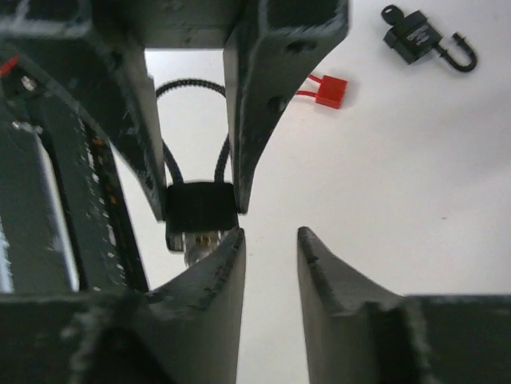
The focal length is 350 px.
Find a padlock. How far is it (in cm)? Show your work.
Pixel: (413, 37)
Edge pixels: (383, 19), (470, 70)
Size in pixels = sqrt((470 - 383)**2 + (70 - 19)**2) = 101 px
Actual size ~ 12.8 cm
Depth = focal length * actual size / size in pixels = 350 * 12.8 / 101 = 44.4 cm
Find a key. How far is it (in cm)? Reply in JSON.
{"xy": [198, 245], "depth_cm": 15.4}
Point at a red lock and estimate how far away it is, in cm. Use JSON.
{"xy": [330, 90], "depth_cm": 41.4}
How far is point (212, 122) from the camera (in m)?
0.425
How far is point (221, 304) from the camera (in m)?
0.080
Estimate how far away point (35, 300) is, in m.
0.036
